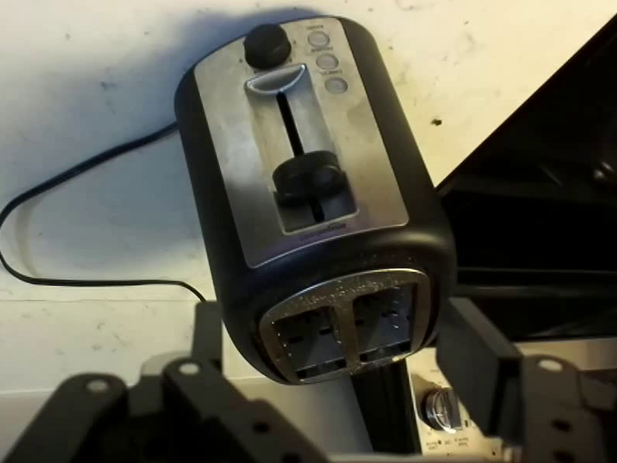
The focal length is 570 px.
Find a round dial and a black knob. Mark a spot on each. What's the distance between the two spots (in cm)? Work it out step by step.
Round dial: pixel (267, 47), depth ~ 33.5 cm
Black knob: pixel (310, 179), depth ~ 30.1 cm
Difference across the image ~ 8.6 cm
Depth difference = 33.5 - 30.1 = 3.4 cm
Total distance = sqrt(difference across the image**2 + depth difference**2) = sqrt(8.6**2 + 3.4**2) = 9.2 cm
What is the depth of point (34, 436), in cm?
10.0
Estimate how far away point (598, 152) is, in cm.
109.3
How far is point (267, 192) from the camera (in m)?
0.32
